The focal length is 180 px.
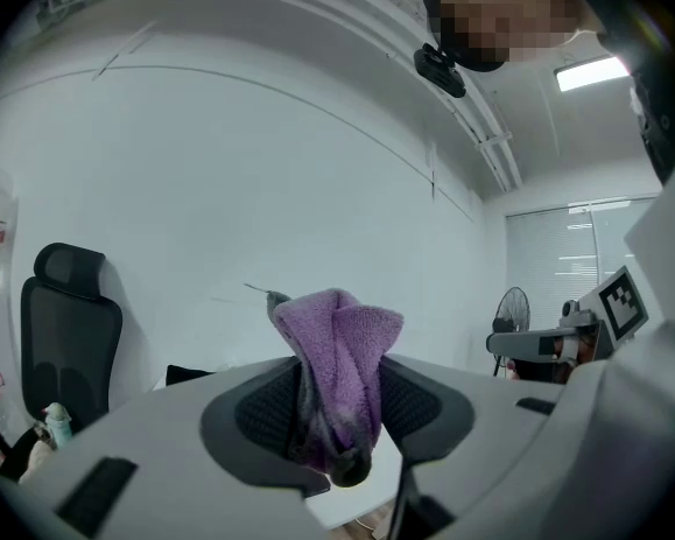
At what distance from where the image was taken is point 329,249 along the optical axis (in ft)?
2.66

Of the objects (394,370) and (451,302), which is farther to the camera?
(451,302)

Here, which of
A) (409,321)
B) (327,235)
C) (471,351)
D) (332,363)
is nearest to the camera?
(332,363)

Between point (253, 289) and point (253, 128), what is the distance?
0.73 metres

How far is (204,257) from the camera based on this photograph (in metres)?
0.56

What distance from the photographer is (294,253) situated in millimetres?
730

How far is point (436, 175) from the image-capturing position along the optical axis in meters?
1.32

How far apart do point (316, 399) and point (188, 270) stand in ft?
2.29

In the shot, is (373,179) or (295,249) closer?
(295,249)

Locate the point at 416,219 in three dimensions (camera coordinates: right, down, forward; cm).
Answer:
(55.2, -35.1, 114.3)

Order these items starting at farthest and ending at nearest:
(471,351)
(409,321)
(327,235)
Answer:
(471,351) > (409,321) > (327,235)

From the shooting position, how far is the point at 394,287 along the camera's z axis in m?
1.01

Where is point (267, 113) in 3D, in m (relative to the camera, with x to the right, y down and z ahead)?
(-0.340, -0.769, 0.660)

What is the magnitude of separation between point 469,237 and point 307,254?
1782 mm

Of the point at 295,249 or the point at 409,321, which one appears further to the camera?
the point at 409,321

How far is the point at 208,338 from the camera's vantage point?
0.55 metres

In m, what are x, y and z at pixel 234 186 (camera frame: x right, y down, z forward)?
(-0.413, -0.341, 0.611)

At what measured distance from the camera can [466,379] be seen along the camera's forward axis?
0.06 m

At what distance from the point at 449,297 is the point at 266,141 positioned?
1674 mm

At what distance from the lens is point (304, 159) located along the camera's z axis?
0.76 metres

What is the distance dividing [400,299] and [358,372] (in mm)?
1031

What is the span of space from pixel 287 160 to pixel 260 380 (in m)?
0.87

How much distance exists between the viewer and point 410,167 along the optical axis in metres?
1.15
